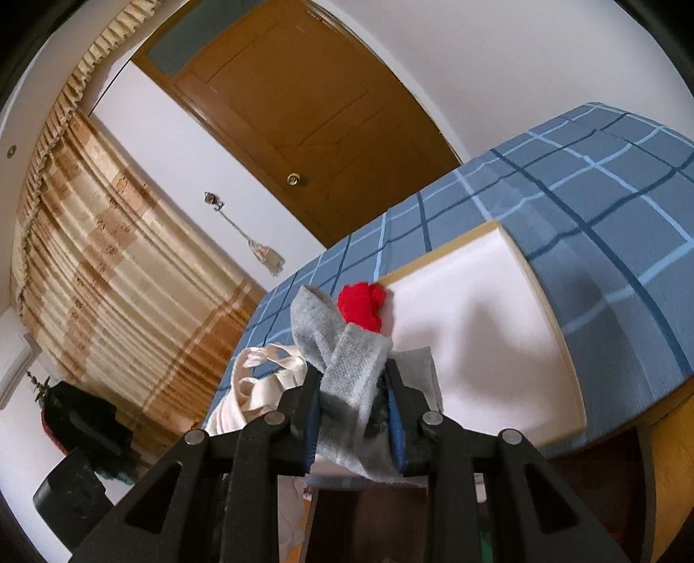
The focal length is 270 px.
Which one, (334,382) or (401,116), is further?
(401,116)

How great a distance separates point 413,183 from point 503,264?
1215mm

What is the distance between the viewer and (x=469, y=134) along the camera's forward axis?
105.7 cm

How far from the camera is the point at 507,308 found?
23.1cm

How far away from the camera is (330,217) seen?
4.484 ft

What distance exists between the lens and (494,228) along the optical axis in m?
0.29

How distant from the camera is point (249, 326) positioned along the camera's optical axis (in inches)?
30.17

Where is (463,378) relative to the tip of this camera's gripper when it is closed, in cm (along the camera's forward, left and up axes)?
(9.0, -10.2, -3.7)

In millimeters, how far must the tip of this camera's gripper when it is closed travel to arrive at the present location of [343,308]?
217

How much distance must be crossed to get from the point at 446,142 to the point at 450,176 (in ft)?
3.17

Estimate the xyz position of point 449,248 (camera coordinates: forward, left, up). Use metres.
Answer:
(0.324, -0.129, 0.064)

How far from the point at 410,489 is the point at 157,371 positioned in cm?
202.8

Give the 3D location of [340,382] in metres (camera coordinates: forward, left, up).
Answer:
(0.096, 0.003, -0.032)

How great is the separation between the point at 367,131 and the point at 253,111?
0.59m

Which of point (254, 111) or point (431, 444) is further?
point (254, 111)

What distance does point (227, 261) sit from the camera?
1.36m

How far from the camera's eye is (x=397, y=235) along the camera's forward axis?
500mm

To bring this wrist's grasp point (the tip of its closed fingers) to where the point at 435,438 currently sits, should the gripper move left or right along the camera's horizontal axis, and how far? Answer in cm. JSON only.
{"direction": "right", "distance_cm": 2.4}

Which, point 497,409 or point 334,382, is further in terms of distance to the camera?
point 497,409

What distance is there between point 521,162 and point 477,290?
1.004ft

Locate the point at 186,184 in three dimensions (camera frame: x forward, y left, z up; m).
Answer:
(1.147, 0.878, 0.613)

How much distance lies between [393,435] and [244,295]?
144.4 cm

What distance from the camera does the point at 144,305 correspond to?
1304 millimetres

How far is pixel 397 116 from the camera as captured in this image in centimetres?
113.1

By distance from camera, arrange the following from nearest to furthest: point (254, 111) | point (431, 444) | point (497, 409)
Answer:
point (431, 444)
point (497, 409)
point (254, 111)

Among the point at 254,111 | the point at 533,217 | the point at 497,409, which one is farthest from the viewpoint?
the point at 254,111

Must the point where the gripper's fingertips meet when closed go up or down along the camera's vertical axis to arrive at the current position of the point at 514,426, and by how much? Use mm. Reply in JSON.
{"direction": "down", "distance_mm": 61}
